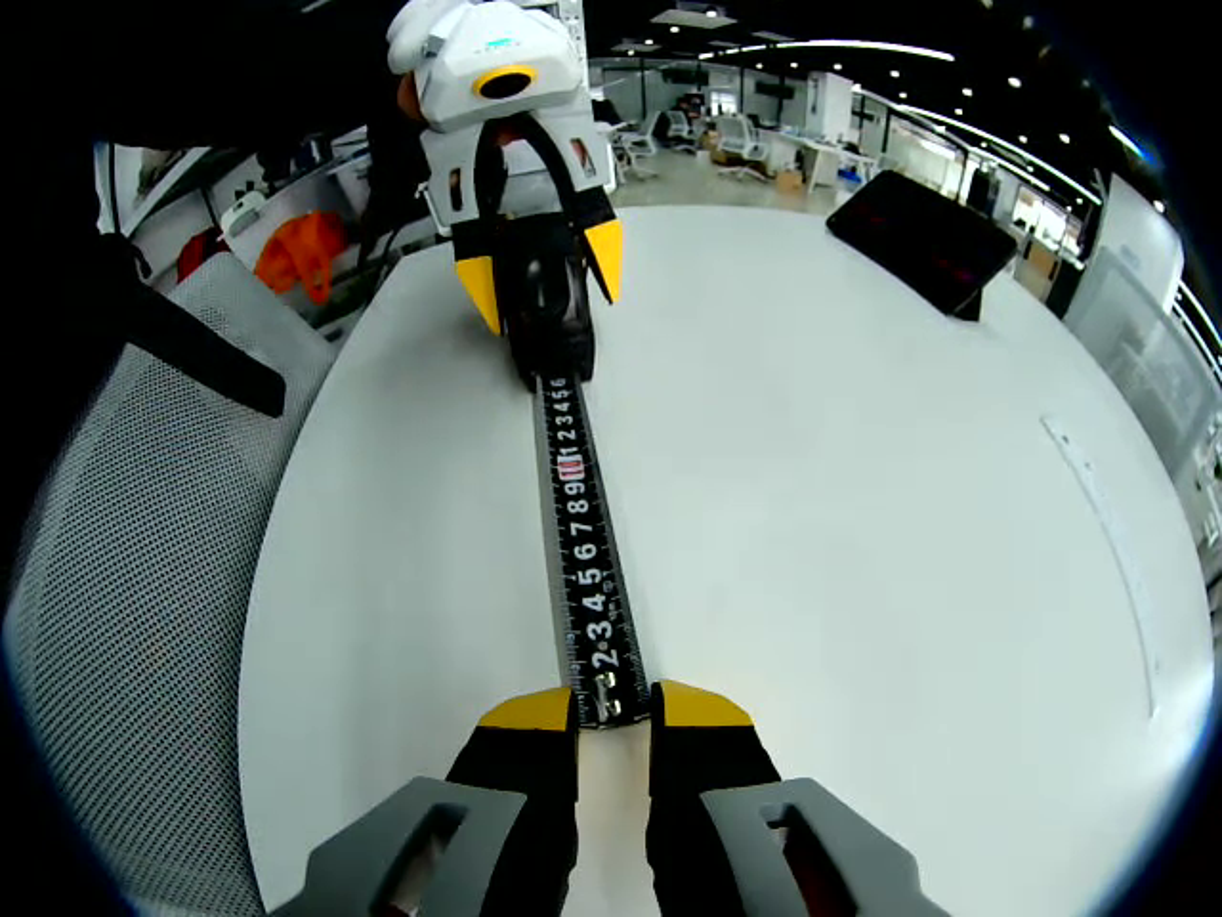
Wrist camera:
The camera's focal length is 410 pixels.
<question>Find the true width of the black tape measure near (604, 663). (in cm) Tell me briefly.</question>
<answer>Probably around 2.4 centimeters.</answer>
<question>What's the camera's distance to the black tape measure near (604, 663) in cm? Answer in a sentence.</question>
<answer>The depth is 11.9 centimeters.</answer>
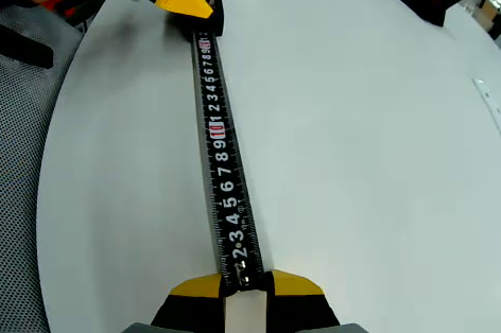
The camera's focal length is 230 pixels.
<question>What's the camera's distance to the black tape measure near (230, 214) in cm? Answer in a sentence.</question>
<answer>The depth is 11.7 centimeters.</answer>
